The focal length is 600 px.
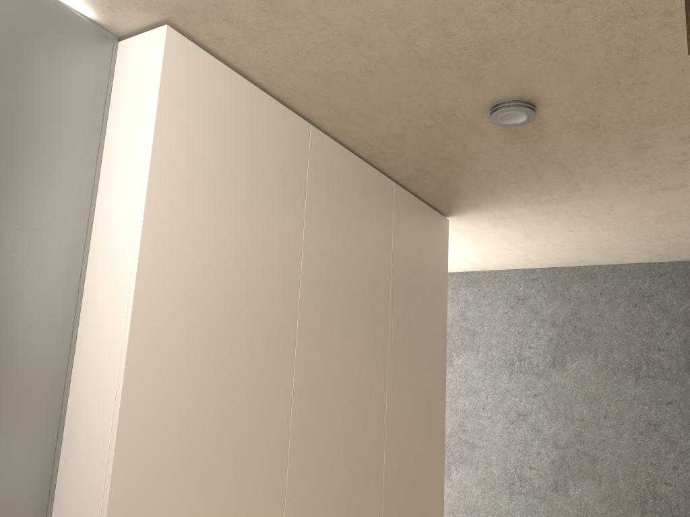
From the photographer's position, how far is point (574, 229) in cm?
400

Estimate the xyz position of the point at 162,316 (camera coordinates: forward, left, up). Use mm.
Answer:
(1768, 539, -170)

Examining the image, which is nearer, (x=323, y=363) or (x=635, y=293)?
(x=323, y=363)

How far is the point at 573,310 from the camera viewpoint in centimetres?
507

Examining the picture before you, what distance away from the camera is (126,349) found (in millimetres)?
1651

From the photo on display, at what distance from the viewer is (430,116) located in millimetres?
2429

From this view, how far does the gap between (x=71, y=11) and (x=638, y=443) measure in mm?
4731

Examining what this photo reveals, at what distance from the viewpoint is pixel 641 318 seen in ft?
15.7

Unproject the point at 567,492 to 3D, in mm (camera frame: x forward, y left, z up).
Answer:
(4819, -1791, -1888)

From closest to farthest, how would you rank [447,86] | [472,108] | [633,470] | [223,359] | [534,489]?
[223,359]
[447,86]
[472,108]
[633,470]
[534,489]

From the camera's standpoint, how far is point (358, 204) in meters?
2.83

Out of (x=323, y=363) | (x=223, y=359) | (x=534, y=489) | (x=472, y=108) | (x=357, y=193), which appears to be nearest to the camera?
(x=223, y=359)

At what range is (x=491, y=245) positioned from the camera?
14.9 feet

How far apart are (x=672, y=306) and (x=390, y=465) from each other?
9.83 ft

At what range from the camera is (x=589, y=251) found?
4579 millimetres

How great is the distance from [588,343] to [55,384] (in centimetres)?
434

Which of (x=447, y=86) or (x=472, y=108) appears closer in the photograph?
(x=447, y=86)

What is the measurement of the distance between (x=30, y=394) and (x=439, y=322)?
2458 millimetres

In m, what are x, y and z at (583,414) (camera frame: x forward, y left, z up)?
(4.87, -1.94, -1.27)

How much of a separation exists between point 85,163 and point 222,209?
1.45 feet

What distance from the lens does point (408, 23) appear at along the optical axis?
1.81m

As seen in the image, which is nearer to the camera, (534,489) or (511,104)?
(511,104)

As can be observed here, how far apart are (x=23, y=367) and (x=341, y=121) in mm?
1521
